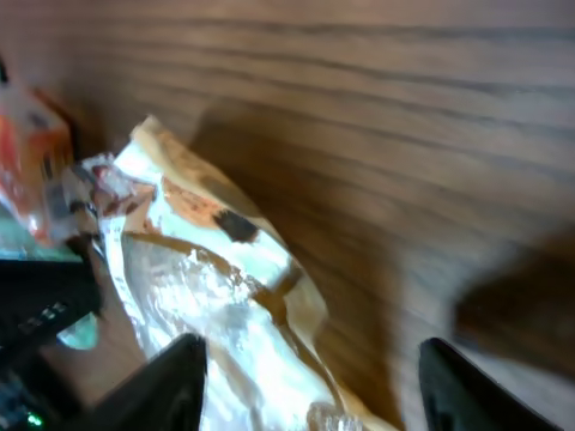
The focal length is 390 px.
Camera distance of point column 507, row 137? 7.3 cm
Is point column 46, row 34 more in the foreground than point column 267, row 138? Nope
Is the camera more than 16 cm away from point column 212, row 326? Nope
